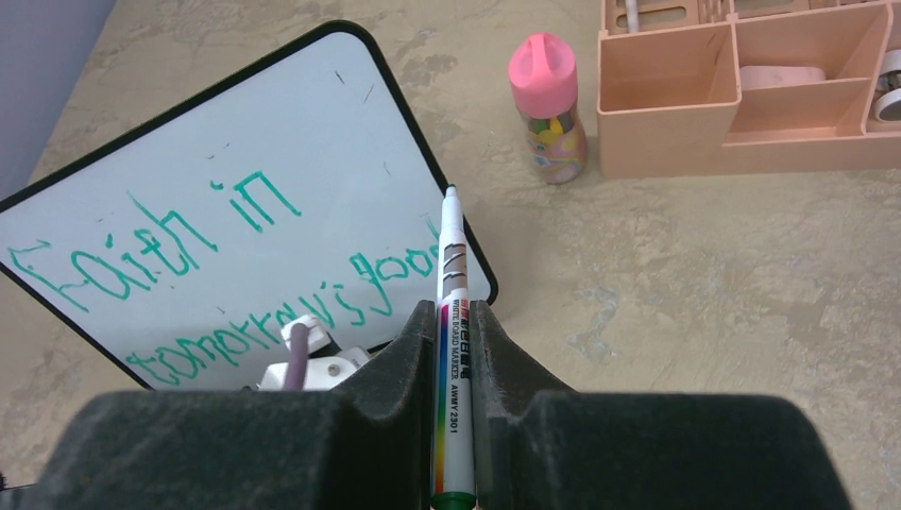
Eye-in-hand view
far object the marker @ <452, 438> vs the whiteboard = The whiteboard
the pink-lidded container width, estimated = 3.5 centimetres
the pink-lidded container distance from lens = 27.2 centimetres
